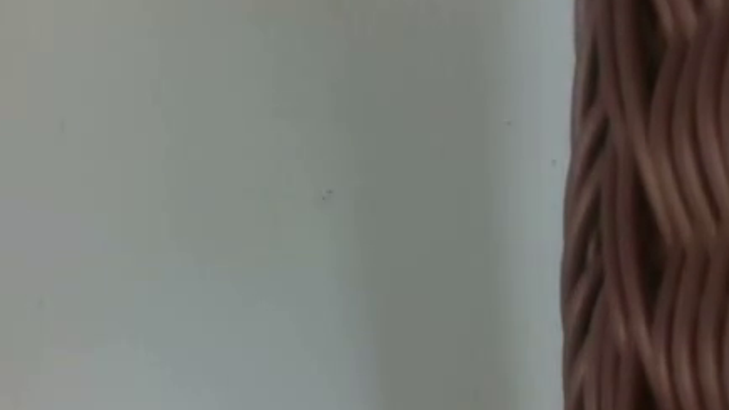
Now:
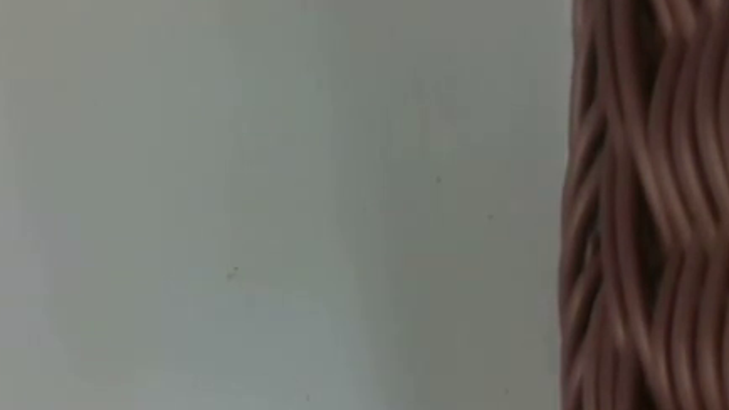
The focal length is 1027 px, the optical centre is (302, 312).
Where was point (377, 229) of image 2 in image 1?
[452, 166]
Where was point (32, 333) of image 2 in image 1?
[147, 241]
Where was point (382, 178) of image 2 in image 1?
[460, 119]
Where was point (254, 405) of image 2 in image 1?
[336, 322]
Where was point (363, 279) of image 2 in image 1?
[438, 212]
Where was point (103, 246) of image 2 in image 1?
[212, 164]
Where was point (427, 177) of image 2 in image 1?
[499, 121]
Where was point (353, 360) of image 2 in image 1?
[425, 287]
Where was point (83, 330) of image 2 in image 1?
[191, 241]
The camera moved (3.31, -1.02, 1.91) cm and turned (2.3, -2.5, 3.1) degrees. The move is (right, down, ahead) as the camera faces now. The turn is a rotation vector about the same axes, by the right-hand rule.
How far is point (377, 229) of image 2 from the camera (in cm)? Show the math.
Same point in image 1: (452, 166)
Lens distortion: small
Without the rotation = (452, 166) rotated by (-2.3, 2.5, -3.1) degrees = (490, 198)
Shift in x = 490 - 377 = 113 px
Pixels from centre = 490 - 302 = 188 px
Depth = (focal length · move right - pixels from centre · move ahead) / shift = (1027 · 3.31 - 188 · 1.91) / 113 = (3399.37 - 359.08) / 113 = 3040.29 / 113 = 26.9 cm
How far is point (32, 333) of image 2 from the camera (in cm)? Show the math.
Same point in image 1: (147, 241)
Lens distortion: small
Without the rotation = (147, 241) rotated by (-2.3, 2.5, -3.1) degrees = (190, 290)
Shift in x = 190 - 32 = 158 px
Pixels from centre = 190 - 302 = -112 px
Depth = (focal length · move right - pixels from centre · move ahead) / shift = (1027 · 3.31 - (-112) · 1.91) / 158 = (3399.37 - (-213.92)) / 158 = 3613.29 / 158 = 22.9 cm
